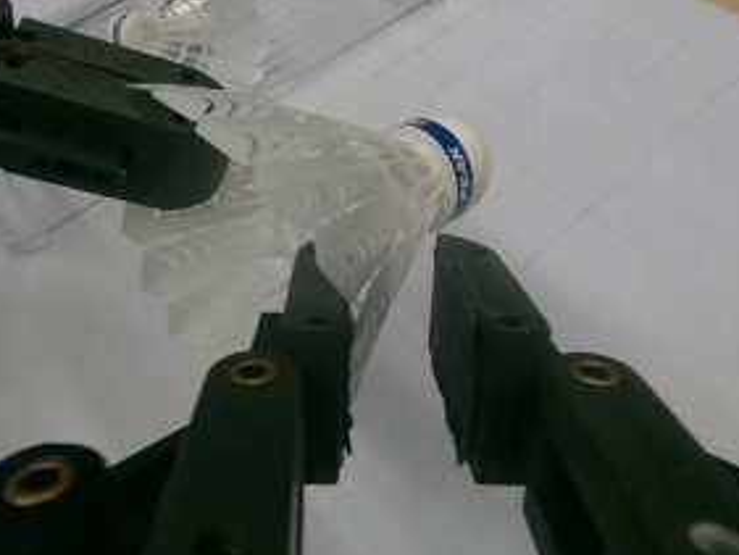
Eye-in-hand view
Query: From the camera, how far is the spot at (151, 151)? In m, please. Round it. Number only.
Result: 0.10
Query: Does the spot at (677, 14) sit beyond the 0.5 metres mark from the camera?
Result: no
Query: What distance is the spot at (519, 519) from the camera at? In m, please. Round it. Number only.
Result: 0.17
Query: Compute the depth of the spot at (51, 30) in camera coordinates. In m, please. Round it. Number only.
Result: 0.10
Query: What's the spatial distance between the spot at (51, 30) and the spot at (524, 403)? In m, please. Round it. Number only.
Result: 0.10
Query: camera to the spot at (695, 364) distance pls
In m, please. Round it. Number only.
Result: 0.19
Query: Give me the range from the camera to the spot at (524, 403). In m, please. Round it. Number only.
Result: 0.08
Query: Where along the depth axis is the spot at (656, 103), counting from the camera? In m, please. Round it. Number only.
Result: 0.25
